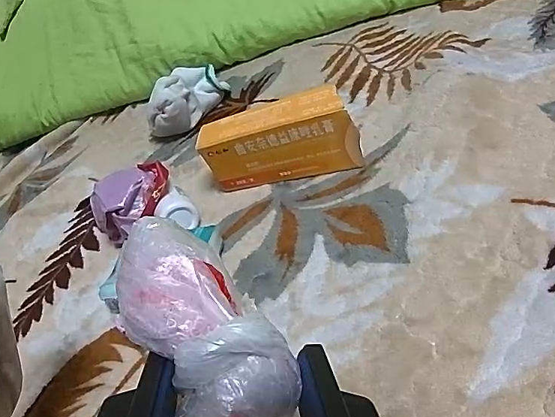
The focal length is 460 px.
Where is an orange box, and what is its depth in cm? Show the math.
Pixel: (298, 136)
Edges: (200, 153), (353, 124)
Size in pixels = sqrt((353 - 200)^2 + (153 - 124)^2) = 156 px
True size: about 10.3 cm
Depth = focal length * true size / size in pixels = 460 * 10.3 / 156 = 30.4 cm
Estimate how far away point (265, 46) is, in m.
0.472
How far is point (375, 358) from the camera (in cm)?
19.2
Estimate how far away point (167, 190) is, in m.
0.318
